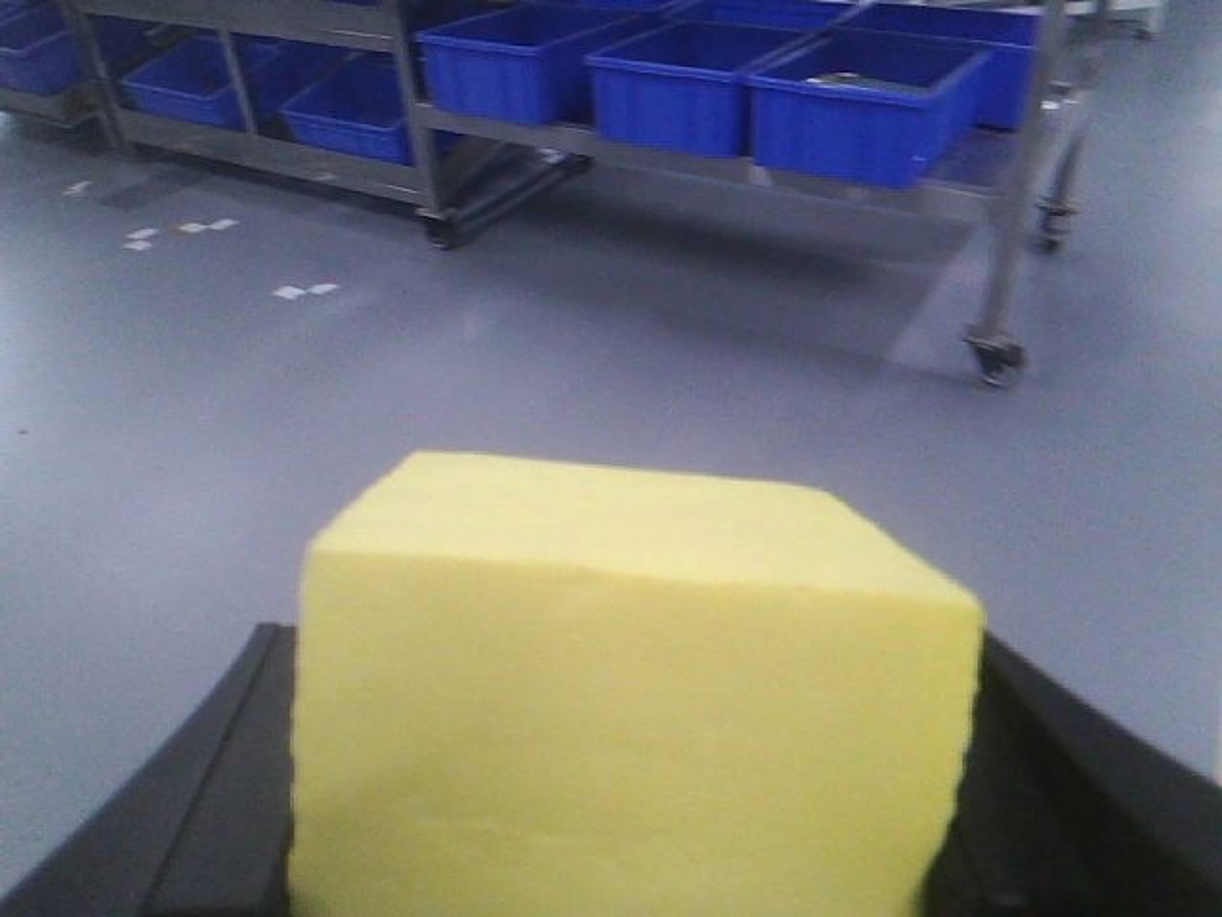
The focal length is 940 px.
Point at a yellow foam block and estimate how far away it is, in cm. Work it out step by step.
Location: (631, 688)
Edges: (296, 684), (976, 684)
Span in the image = 976 - 296 = 680 px
Actual span ~ 6.0 cm
Distance from the camera = focal length * actual span / span in the image = 940 * 6.0 / 680 = 8.3 cm
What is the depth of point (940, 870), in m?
0.089
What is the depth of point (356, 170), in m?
2.566
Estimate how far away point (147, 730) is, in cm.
132.7
